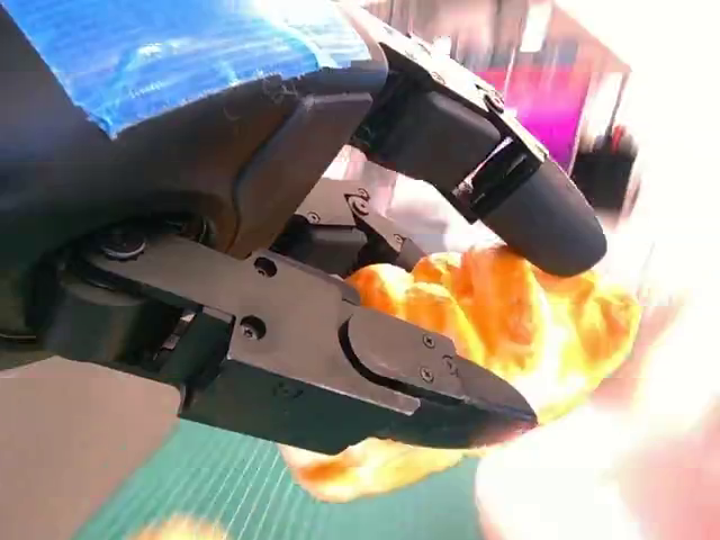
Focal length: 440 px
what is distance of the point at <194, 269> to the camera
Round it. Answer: Estimated at 6cm.
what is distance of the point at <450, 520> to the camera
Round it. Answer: Estimated at 31cm.
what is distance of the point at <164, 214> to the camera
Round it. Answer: Estimated at 6cm.
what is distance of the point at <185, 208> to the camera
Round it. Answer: Estimated at 6cm.
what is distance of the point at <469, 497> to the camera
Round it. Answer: Estimated at 34cm.
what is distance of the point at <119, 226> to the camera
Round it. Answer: Estimated at 6cm.
